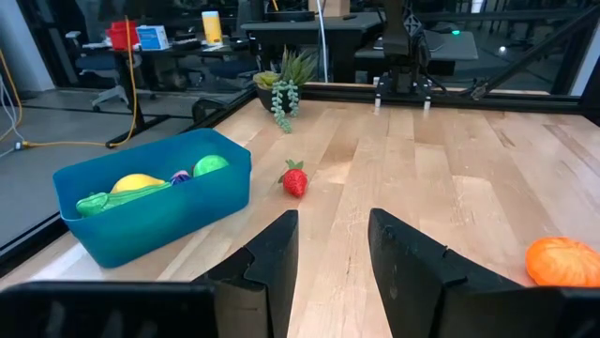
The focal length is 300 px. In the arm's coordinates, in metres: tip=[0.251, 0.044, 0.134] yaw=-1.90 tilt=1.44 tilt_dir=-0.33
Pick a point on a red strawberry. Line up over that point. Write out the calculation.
Red strawberry: pixel (294, 179)
Going straight down, the gripper lands: below the image
Gap right in the image: about -0.023 m
Gap up in the image: about 0.243 m
Image right, in the arm's axes = (cos(yaw), sin(yaw)) = (cos(-1.90), sin(-1.90)) = (-0.323, -0.946)
Image up, in the arm's axes = (-sin(yaw), cos(yaw)) = (0.946, -0.323)
Move = gap right * image right + gap up * image up = -0.023 * (-0.323, -0.946) + 0.243 * (0.946, -0.323) = (0.237, -0.057) m
Target = tip + move = (0.251, 0.044) + (0.237, -0.057) = (0.488, -0.013) m
Distance to move = sqrt(0.237^2 + (-0.057)^2) = 0.244 m
Lined up already (within 0.02 m)? 0.244 >= 0.02, so no
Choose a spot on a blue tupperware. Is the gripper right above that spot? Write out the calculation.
Blue tupperware: pixel (134, 228)
Going straight down, the gripper lands: below the image
Gap right in the image: about -0.171 m
Gap up in the image: about 0.138 m
Image right, in the arm's axes = (cos(yaw), sin(yaw)) = (cos(-1.90), sin(-1.90)) = (-0.323, -0.946)
Image up, in the arm's axes = (-sin(yaw), cos(yaw)) = (0.946, -0.323)
Move = gap right * image right + gap up * image up = -0.171 * (-0.323, -0.946) + 0.138 * (0.946, -0.323) = (0.186, 0.117) m
Target = tip + move = (0.251, 0.044) + (0.186, 0.117) = (0.437, 0.161) m
Distance to move = sqrt(0.186^2 + 0.117^2) = 0.220 m
Lined up (within 0.02 m)? 0.220 >= 0.02, so no
